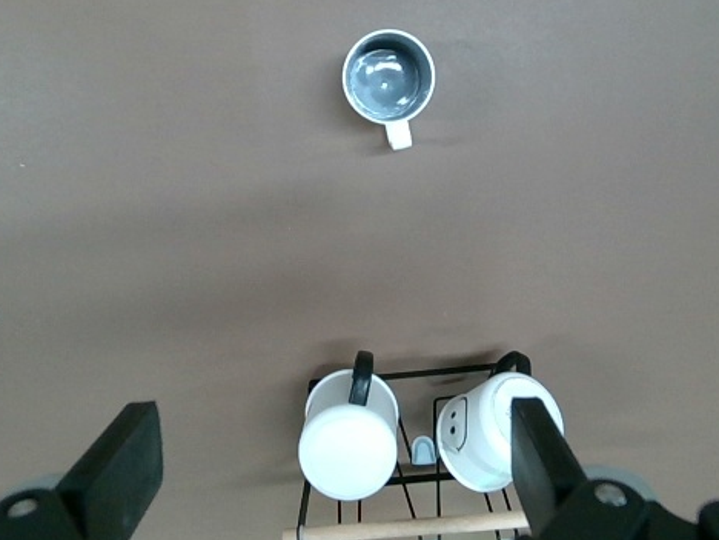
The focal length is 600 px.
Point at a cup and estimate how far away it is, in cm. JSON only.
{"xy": [346, 451], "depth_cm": 50.1}
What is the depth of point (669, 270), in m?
0.652
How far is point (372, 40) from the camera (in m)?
0.539
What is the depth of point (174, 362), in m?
0.662
